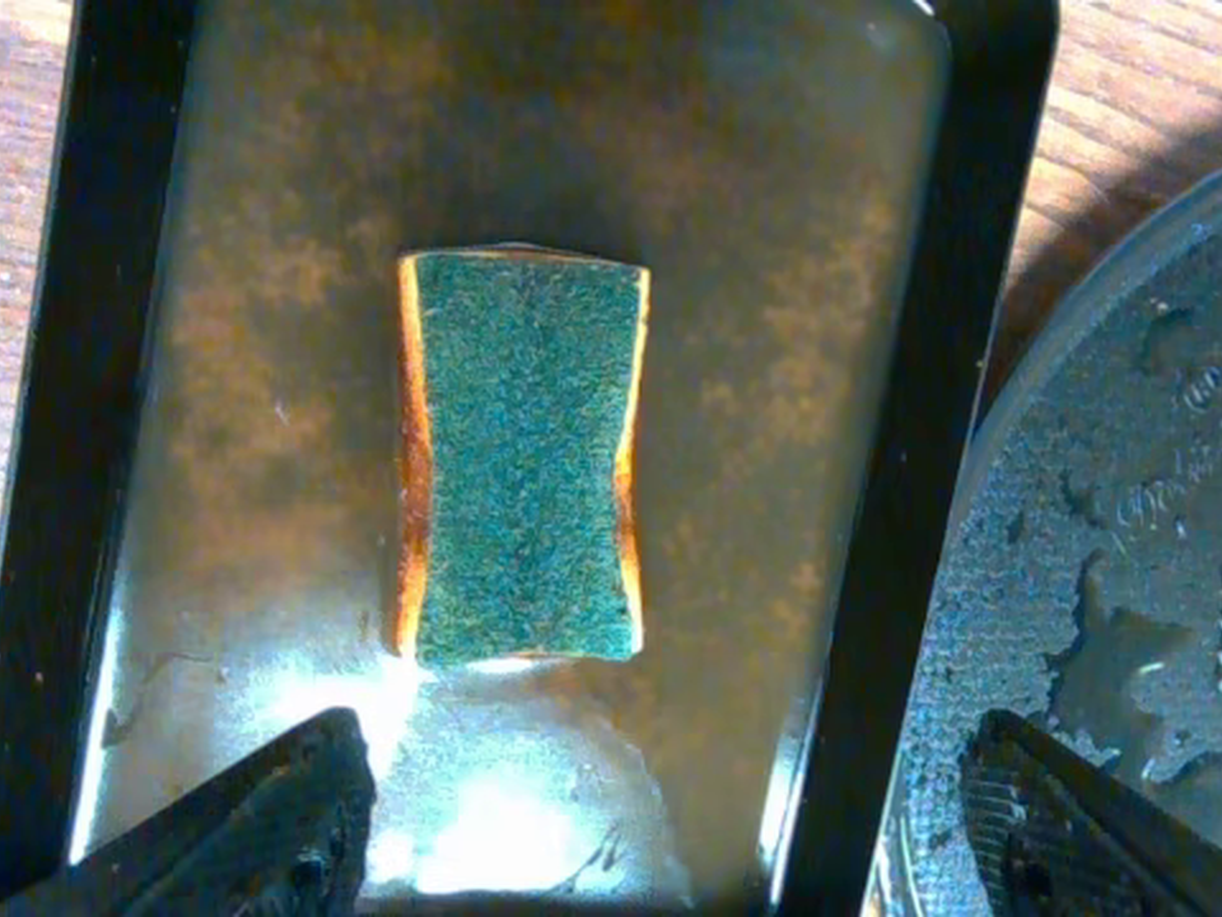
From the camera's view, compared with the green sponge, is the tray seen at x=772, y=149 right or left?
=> Right
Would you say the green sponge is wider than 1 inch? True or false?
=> True
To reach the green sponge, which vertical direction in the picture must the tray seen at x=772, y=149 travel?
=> Down
